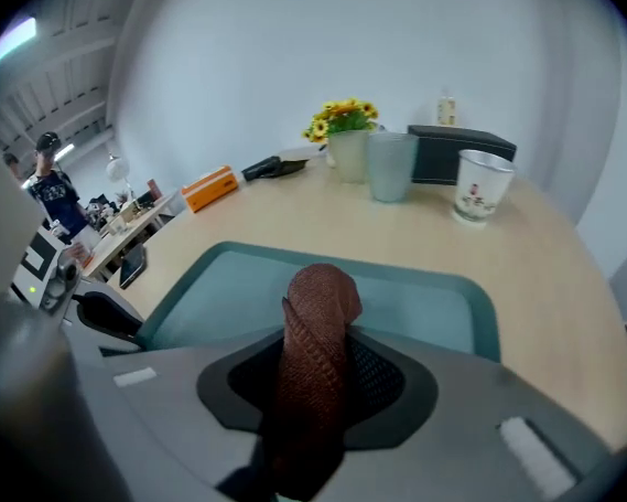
- Any cloth in view? Return JSON.
- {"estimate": true}
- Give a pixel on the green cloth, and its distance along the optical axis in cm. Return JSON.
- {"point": null, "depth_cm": null}
